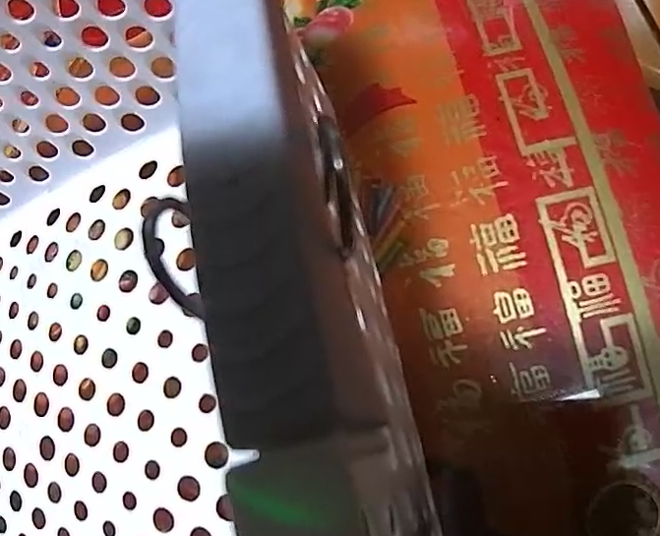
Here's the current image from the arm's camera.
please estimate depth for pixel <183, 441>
176 mm.

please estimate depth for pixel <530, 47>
189 mm.

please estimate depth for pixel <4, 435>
202 mm.

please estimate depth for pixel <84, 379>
195 mm.

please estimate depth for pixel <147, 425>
183 mm.

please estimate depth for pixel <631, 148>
169 mm.

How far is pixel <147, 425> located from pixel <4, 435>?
71 mm.

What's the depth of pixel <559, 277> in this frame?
165 mm.

